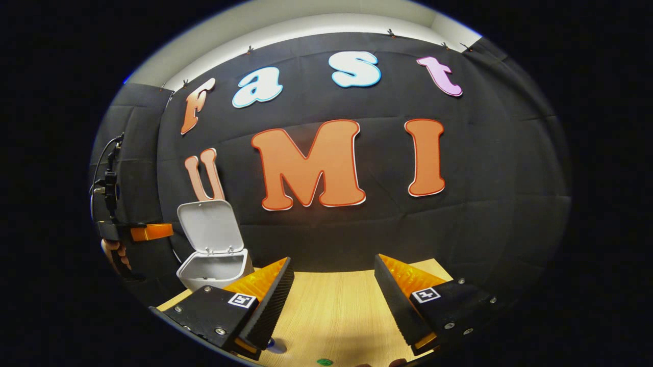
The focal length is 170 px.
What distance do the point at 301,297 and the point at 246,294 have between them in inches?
25.46

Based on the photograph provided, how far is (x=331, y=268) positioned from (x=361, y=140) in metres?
0.674

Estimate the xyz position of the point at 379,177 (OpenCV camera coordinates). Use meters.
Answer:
(0.192, -0.048, 0.585)

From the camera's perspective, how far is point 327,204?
0.620 m

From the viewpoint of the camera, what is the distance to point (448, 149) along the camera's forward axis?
0.536 metres

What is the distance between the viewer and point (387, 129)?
1.776 feet

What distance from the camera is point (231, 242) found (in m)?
0.465

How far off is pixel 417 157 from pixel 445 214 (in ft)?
1.130

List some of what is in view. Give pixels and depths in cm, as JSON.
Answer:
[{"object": "light wooden table", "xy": [331, 311], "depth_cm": 46.0}, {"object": "white desktop bin", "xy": [213, 269], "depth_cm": 43.4}]

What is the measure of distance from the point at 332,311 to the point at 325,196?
523 mm

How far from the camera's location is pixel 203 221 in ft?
1.383

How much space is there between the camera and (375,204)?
61.5cm

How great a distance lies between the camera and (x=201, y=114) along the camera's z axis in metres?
0.551

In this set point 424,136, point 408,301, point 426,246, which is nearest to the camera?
point 408,301

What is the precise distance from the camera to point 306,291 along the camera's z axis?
59.2 cm

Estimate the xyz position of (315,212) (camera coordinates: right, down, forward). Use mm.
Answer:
(-48, 106, 636)

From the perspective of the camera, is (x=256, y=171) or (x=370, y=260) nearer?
(x=256, y=171)

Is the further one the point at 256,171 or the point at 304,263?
the point at 304,263
